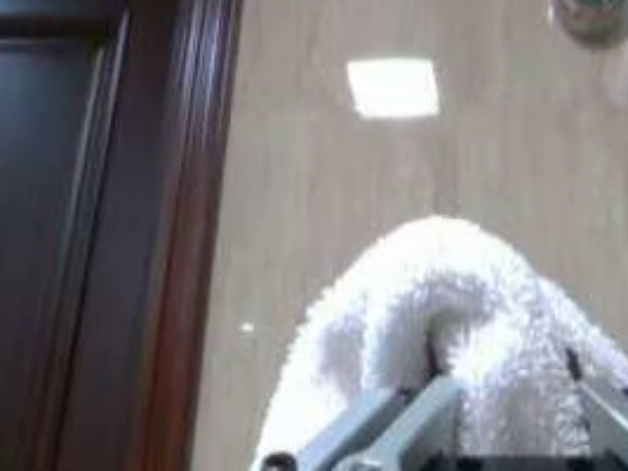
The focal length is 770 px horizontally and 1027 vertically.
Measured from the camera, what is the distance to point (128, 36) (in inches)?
39.79

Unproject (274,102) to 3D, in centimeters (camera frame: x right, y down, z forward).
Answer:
(-4.0, -11.0, 85.9)

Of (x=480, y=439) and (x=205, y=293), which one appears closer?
(x=480, y=439)

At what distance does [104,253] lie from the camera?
95.2 centimetres

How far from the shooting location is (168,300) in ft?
2.622

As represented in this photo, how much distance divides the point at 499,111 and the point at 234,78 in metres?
0.294

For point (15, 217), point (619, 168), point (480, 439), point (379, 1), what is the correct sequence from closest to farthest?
point (480, 439) < point (619, 168) < point (379, 1) < point (15, 217)

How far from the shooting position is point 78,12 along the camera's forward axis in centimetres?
103.0

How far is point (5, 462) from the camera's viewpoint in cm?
91.4

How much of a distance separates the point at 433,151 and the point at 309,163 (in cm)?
13.3

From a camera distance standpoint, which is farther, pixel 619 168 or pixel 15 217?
pixel 15 217

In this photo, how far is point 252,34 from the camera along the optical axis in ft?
2.909

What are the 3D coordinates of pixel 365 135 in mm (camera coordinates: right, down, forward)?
(58, -80, 825)

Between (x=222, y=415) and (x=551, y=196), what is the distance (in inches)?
14.24

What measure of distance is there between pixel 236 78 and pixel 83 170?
0.744 ft

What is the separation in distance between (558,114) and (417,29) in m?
0.175

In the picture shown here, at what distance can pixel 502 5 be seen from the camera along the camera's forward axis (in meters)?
0.831

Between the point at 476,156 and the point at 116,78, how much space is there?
1.531 feet

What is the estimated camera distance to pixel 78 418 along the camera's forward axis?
0.906m

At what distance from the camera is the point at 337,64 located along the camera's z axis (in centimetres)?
85.5

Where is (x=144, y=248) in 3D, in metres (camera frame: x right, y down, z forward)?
(-0.186, 0.008, 0.940)

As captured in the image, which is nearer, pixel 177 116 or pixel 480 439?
pixel 480 439

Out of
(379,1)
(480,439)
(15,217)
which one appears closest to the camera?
(480,439)
